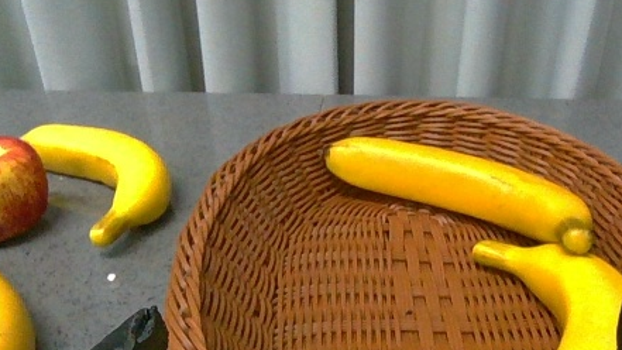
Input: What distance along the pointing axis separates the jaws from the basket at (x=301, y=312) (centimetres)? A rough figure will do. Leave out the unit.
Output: 16
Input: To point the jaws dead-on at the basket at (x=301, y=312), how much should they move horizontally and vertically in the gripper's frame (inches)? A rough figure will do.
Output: left: 1 / down: 6
